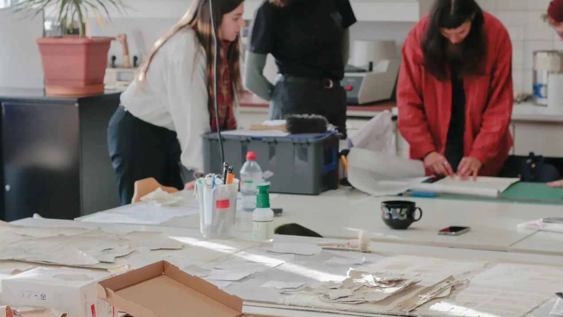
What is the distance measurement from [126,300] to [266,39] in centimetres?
302

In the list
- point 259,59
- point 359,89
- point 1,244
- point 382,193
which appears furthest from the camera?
point 359,89

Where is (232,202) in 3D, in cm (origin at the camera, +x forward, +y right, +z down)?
(310, -14, 12)

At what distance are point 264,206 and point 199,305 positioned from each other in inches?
40.8

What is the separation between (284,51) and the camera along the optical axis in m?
5.02

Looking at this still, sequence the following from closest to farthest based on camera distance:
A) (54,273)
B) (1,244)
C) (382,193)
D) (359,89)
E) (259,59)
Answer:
(54,273) → (1,244) → (382,193) → (259,59) → (359,89)

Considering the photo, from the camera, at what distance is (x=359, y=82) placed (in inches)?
238

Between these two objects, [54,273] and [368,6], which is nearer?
[54,273]

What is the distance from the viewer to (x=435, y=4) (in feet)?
14.1

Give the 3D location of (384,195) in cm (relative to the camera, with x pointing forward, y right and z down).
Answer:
(392, 36, 13)

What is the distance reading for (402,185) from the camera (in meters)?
3.99

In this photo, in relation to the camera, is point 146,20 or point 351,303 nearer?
point 351,303

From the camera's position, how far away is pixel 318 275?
2511 mm

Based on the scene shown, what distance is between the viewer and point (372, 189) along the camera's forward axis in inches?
155

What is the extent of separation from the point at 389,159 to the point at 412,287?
179 cm

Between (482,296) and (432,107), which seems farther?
(432,107)

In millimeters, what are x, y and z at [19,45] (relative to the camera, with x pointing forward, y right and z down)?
(6132, -1450, -623)

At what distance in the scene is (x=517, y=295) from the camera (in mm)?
2296

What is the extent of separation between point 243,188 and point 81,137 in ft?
6.52

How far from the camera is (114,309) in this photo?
7.37 ft

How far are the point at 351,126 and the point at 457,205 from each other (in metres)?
2.20

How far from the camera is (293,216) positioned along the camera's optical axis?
3544 mm

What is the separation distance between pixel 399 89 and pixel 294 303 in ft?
7.66
